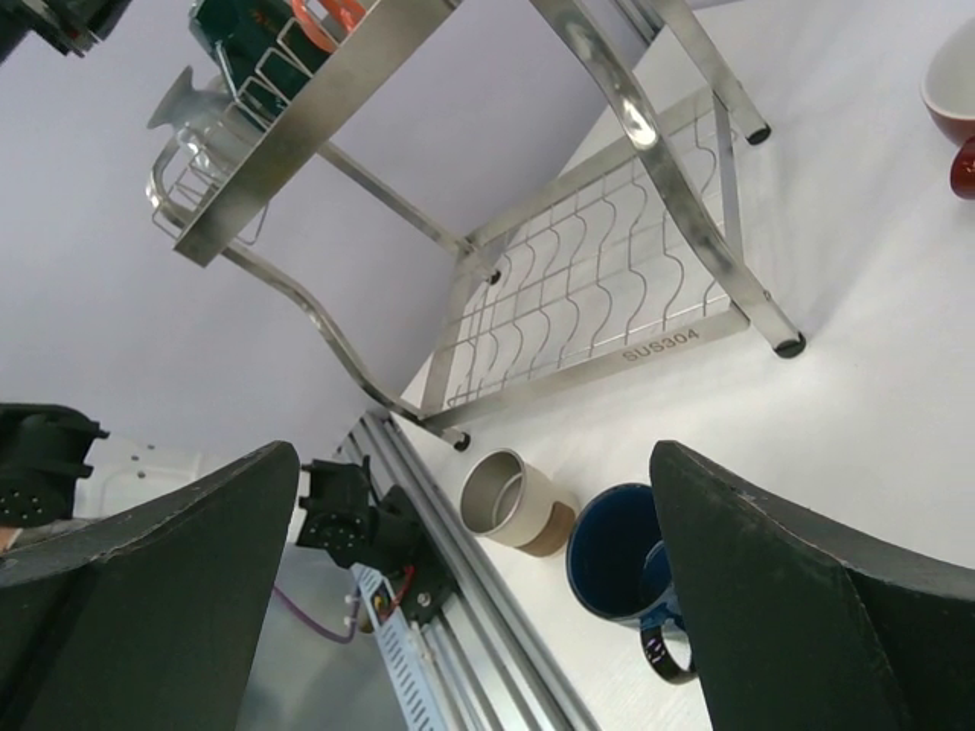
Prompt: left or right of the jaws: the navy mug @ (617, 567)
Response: My answer: right.

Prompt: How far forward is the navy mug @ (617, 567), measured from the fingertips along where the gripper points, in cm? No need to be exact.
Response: 9 cm or so.

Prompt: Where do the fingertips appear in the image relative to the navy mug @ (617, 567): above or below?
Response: In the image, the fingertips are above the navy mug @ (617, 567).

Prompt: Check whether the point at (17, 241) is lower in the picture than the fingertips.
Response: No.

